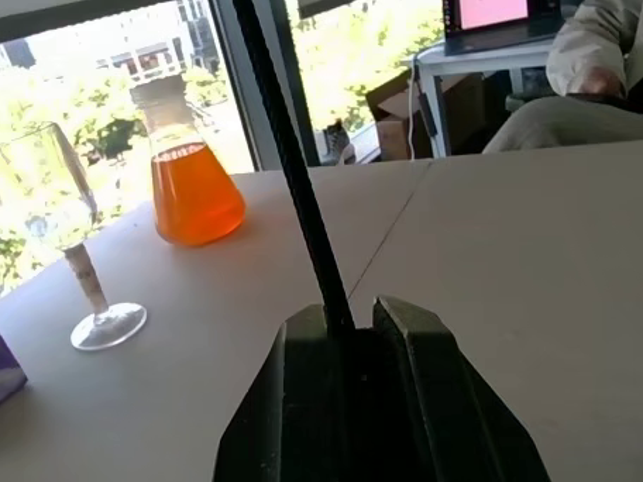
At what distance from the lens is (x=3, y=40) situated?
2.476 feet

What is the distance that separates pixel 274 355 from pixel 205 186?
0.504 m

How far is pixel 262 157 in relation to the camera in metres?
1.542

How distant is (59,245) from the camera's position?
414mm

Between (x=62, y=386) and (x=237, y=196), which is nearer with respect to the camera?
(x=62, y=386)

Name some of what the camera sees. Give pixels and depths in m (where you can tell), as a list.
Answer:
- clear stemmed glass (69,243)
- conical flask (191,181): 0.555 m
- seated person (632,40): 0.977 m

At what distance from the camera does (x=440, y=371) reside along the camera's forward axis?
7.0cm

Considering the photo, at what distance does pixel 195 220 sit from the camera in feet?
1.853

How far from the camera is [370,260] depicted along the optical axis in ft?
1.511

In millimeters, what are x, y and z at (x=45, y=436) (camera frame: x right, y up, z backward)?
(-178, -126, -340)

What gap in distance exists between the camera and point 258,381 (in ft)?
0.242

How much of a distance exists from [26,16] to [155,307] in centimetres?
55.4

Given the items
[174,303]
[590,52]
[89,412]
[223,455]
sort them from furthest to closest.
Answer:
[590,52]
[174,303]
[89,412]
[223,455]

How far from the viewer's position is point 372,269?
0.446 m

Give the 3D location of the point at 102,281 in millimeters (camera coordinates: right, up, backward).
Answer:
(-220, -40, -547)

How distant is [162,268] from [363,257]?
0.680 ft

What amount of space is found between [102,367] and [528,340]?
29.7 cm

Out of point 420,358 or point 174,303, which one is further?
point 174,303
